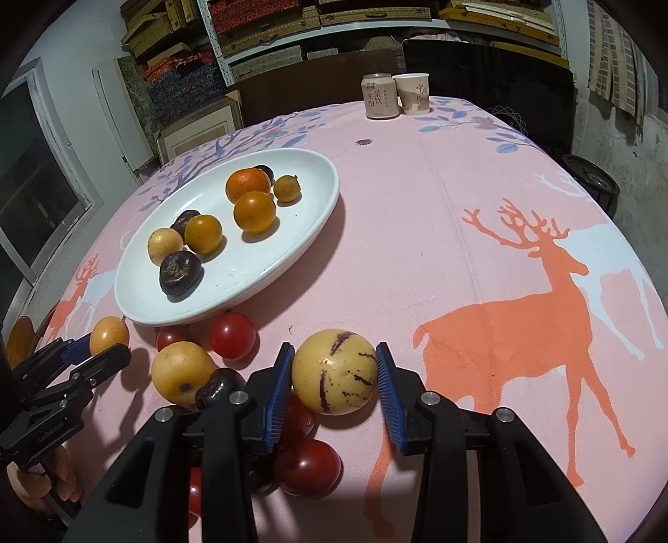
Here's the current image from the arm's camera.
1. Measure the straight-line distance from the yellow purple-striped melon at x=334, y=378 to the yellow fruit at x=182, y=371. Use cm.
8.9 cm
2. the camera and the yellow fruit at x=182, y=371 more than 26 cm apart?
no
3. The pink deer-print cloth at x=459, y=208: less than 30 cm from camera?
yes
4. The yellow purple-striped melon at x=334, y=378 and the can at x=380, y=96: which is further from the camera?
the can
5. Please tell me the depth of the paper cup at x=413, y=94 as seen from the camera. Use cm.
36.6 cm
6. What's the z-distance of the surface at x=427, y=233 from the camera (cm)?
19.4 cm
